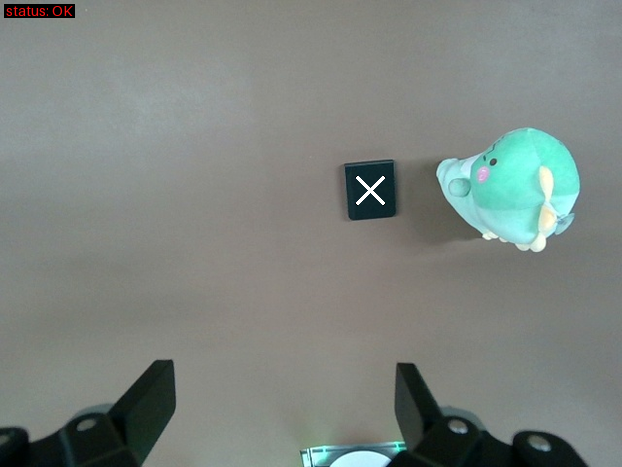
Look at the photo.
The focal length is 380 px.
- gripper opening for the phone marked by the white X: 7 centimetres
